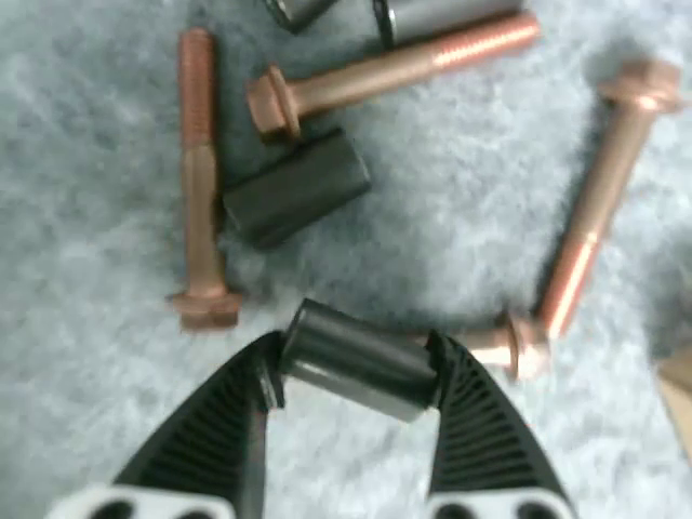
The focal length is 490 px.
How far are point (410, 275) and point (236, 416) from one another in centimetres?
5.9

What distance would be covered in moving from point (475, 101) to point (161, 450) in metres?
0.107

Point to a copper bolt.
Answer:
(508, 344)

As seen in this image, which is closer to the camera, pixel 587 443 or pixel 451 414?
pixel 451 414

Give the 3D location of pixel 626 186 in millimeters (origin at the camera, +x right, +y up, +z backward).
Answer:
(73, 20, -133)

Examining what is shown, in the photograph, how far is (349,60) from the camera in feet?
0.408

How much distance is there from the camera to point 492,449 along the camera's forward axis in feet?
0.286

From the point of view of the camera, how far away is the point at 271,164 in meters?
0.118

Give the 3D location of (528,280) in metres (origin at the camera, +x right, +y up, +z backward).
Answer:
(0.046, -0.006, -0.134)

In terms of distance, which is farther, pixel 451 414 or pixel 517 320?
pixel 517 320

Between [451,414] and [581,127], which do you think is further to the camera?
[581,127]

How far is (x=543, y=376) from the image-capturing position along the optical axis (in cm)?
13.8

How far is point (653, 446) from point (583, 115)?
9.8 cm

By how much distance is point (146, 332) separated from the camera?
5.10 inches

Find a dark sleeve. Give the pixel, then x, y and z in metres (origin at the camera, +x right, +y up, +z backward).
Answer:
[362,369], at (0.001, -0.025, -0.110)

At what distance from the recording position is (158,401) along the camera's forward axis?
5.21 inches

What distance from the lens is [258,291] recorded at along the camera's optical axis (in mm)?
130

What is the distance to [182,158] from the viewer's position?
0.397 ft

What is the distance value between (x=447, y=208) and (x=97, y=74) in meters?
0.094
